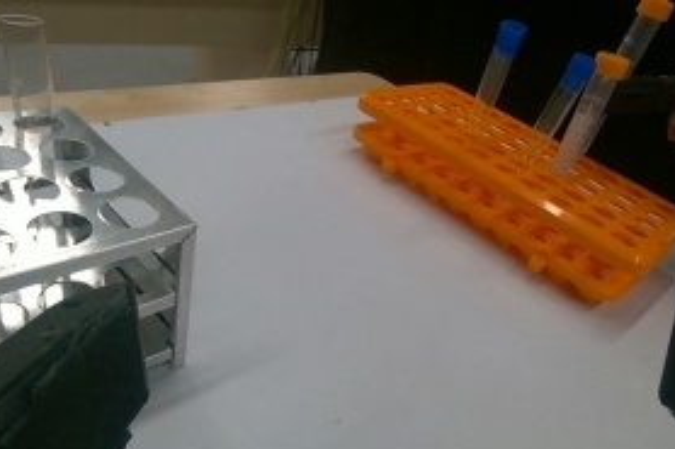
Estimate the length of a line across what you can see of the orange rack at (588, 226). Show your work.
Real span ≈ 23.6 cm
Edges: (360, 102), (653, 265)
Span in the image = sqrt((653 - 360)^2 + (265 - 102)^2) = 335 px
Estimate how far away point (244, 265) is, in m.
0.292
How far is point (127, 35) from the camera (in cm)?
148.7
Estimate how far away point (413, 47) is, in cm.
138.2
